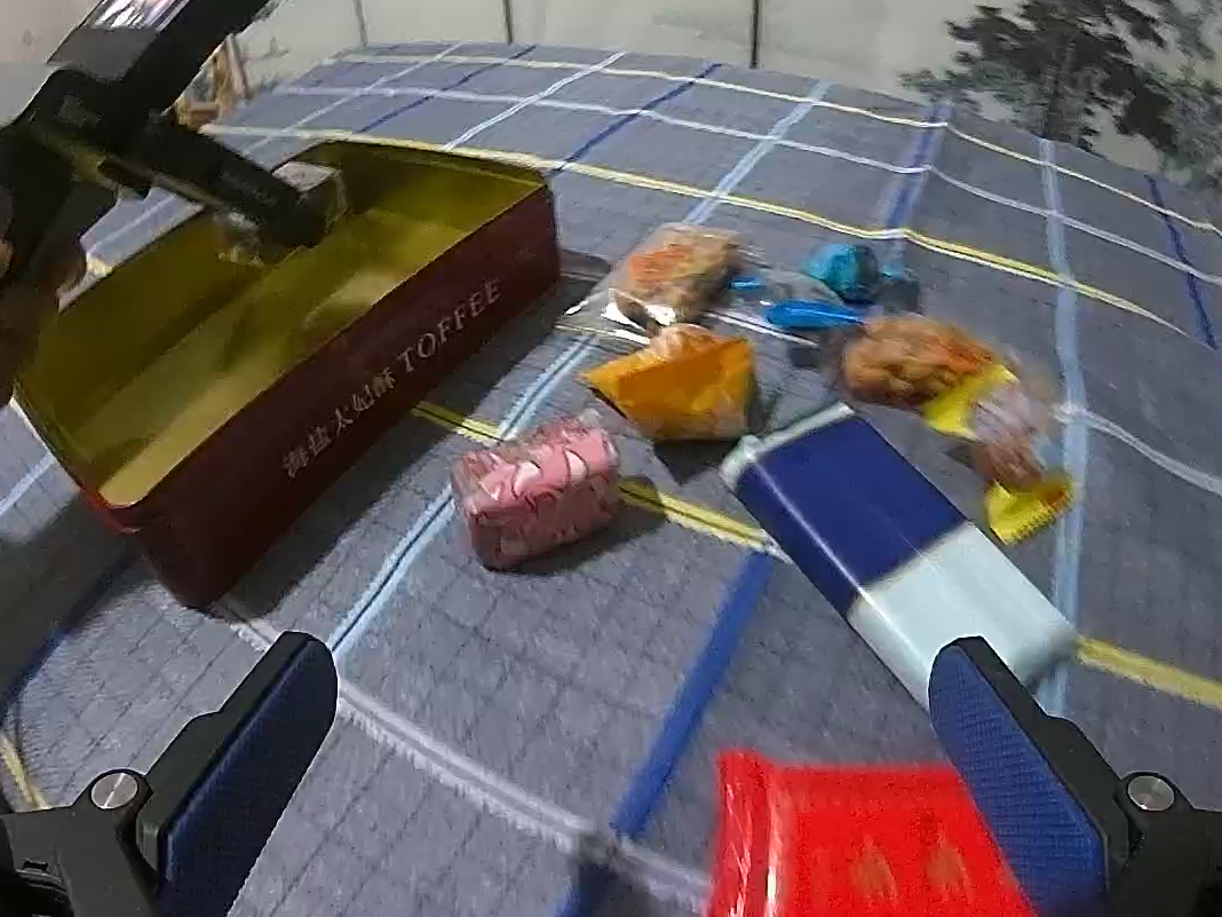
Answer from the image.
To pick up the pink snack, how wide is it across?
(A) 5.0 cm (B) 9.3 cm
A

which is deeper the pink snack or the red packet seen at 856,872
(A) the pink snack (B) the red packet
A

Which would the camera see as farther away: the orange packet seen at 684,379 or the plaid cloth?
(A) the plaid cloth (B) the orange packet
A

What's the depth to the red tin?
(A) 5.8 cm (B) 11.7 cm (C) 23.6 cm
C

